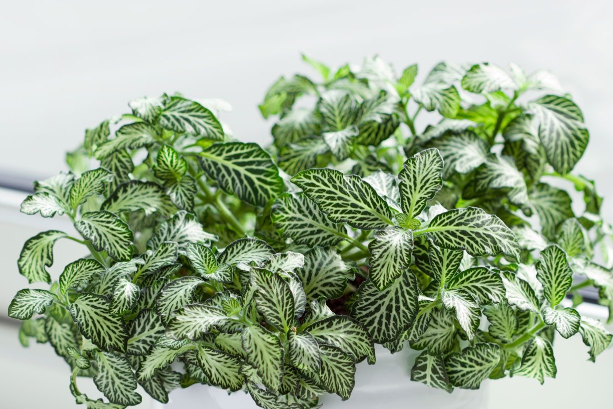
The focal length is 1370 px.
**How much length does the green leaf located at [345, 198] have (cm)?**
4.0 cm.

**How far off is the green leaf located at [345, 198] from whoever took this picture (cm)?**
51.0 cm.

